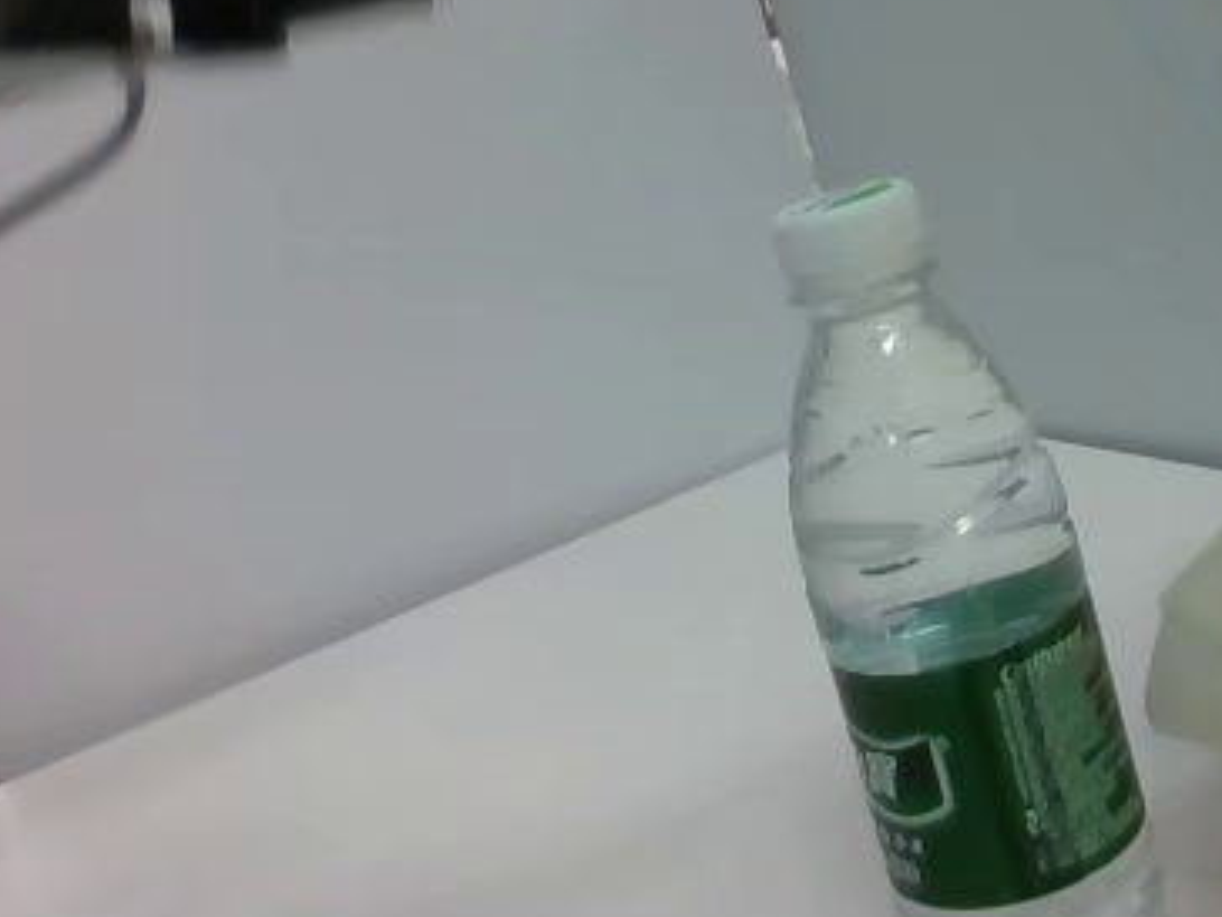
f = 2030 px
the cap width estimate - 2.0 cm
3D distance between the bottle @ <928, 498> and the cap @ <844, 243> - 5.6 cm
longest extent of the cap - 3.1 cm
